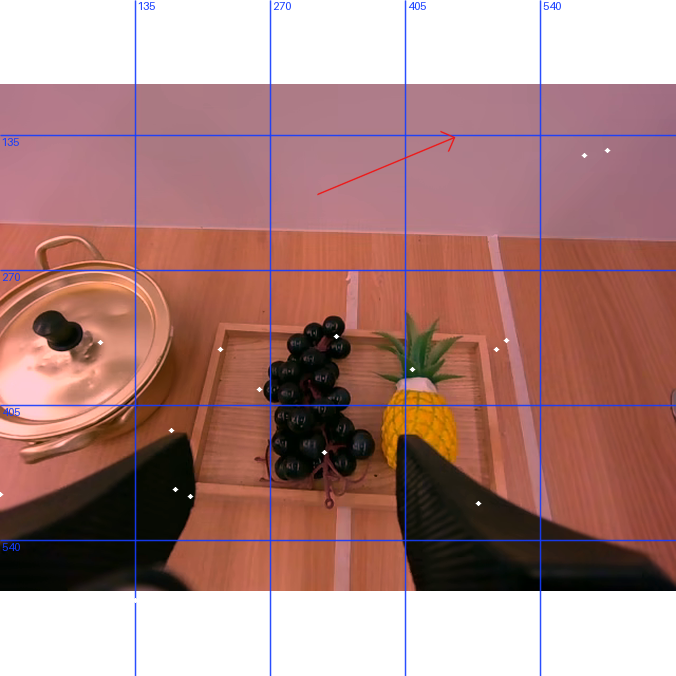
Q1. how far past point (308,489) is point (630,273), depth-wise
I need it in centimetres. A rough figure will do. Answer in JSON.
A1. {"value_cm": 12}

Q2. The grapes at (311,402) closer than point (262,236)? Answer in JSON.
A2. {"value": true}

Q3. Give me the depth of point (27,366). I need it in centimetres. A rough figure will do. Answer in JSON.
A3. {"value_cm": 33}

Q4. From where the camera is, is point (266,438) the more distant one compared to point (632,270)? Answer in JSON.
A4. {"value": false}

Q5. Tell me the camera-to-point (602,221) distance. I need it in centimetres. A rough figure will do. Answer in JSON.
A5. {"value_cm": 46}

